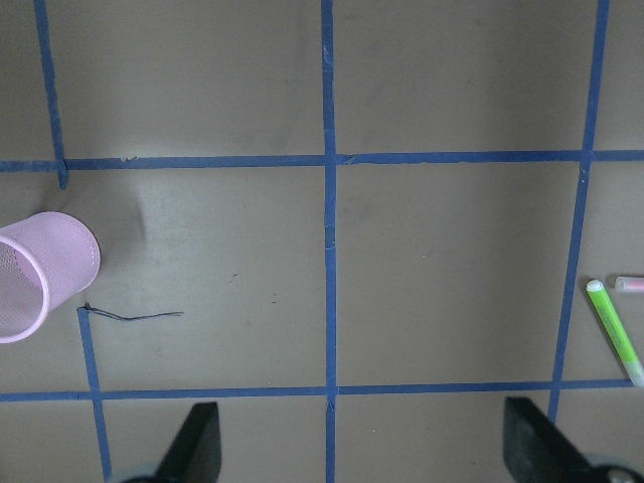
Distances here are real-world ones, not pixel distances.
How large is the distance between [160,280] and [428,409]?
30.7 centimetres

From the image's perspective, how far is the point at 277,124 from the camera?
0.420m

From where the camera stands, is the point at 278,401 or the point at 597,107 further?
the point at 278,401

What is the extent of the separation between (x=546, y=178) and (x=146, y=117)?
370mm

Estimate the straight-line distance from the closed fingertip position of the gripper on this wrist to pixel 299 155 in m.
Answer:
0.302

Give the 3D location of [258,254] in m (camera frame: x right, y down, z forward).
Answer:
(-0.064, 0.012, 0.451)

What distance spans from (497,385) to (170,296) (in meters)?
0.349

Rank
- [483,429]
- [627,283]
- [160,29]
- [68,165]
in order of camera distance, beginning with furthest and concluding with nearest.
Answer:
[483,429] → [627,283] → [68,165] → [160,29]

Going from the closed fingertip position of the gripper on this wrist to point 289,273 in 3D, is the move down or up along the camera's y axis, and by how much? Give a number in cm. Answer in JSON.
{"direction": "up", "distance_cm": 2.7}

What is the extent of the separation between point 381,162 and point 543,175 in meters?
0.152

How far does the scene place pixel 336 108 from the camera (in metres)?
0.418

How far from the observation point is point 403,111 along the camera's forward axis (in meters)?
0.419

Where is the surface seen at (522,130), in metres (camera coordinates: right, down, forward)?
(0.180, -0.101, 0.425)

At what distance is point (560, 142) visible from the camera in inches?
16.86

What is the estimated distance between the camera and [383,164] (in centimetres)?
43.1

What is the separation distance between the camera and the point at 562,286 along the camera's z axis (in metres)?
0.464

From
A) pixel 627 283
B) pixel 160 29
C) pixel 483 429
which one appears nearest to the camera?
pixel 160 29

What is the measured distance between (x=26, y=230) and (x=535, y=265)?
457 millimetres

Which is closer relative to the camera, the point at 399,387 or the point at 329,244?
the point at 329,244

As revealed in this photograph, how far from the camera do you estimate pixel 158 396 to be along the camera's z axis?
0.489 metres

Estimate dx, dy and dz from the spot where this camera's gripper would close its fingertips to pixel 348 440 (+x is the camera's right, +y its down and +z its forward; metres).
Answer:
(0.015, 0.157, 0.346)

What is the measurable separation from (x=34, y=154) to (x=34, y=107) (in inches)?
1.65

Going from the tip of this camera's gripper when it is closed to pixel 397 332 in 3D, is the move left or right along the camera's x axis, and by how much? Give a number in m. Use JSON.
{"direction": "right", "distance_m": 0.063}

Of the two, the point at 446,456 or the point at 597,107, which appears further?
the point at 446,456

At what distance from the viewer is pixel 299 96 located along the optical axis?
414 millimetres

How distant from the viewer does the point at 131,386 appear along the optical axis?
0.486 meters

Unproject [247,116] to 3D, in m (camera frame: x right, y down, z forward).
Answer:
(-0.069, -0.112, 0.418)
